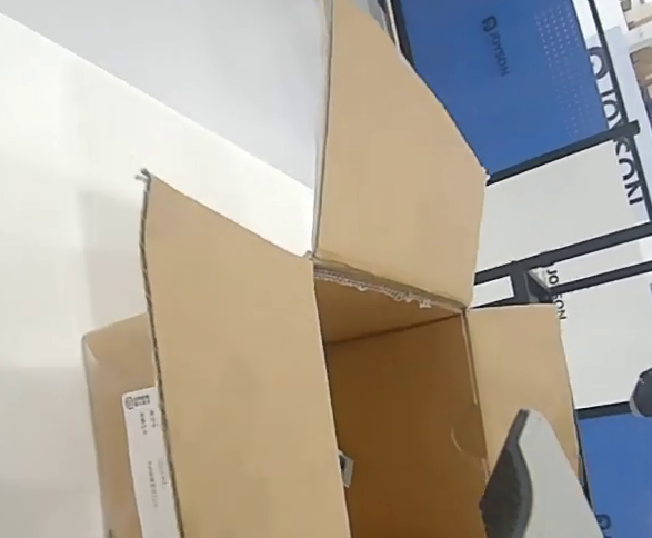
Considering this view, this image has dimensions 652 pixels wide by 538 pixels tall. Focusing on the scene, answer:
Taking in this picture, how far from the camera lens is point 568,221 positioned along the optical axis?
3170mm

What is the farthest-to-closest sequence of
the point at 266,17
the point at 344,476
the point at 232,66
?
the point at 266,17, the point at 232,66, the point at 344,476

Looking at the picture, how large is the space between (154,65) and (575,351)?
2498 mm

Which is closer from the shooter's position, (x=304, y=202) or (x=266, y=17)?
(x=304, y=202)

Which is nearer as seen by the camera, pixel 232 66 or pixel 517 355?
pixel 517 355

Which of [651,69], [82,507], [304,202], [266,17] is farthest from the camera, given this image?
[651,69]

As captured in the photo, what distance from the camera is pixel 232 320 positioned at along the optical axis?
0.530 ft

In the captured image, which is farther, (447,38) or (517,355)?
(447,38)

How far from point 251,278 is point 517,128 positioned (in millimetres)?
3410

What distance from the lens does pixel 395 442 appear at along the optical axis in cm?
51.6

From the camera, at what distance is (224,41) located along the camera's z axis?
1.911 meters

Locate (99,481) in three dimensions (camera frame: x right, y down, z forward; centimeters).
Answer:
(-13.1, 12.0, 27.9)

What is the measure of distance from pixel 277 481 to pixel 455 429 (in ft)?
1.187

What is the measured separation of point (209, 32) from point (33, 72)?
1.629 meters

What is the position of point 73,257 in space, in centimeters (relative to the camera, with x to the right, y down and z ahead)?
(-15.6, -0.9, 32.4)

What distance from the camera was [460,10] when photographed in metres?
3.554

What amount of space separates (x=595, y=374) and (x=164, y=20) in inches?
102.06

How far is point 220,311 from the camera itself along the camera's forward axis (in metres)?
0.156

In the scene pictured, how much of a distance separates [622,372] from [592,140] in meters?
1.234

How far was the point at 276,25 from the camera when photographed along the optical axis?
7.550ft

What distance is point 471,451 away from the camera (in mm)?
480

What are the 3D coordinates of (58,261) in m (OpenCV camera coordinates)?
(-0.160, -0.007, 0.312)

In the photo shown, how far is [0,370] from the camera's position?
0.253m
